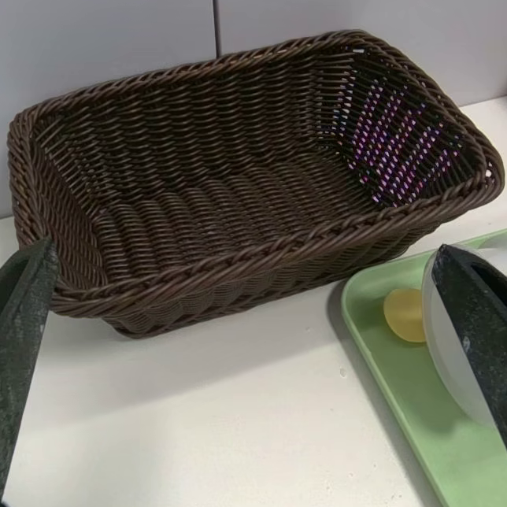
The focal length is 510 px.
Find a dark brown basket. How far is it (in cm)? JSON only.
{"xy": [234, 176], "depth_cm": 45.0}
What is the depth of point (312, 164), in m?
0.45
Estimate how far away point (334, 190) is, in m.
0.43
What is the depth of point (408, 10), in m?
0.41
